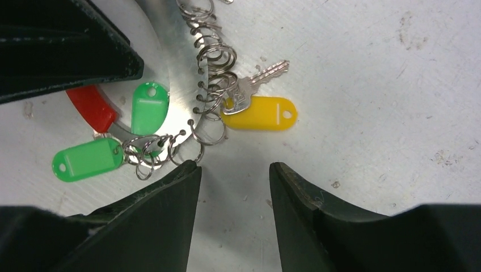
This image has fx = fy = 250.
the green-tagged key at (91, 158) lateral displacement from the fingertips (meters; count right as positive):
-0.093
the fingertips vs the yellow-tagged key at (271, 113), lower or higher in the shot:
lower
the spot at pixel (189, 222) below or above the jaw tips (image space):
below
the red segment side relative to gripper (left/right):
left
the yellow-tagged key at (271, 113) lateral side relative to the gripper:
right
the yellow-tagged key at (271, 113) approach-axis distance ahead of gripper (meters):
0.030
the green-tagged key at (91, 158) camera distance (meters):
0.159
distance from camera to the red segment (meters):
0.155
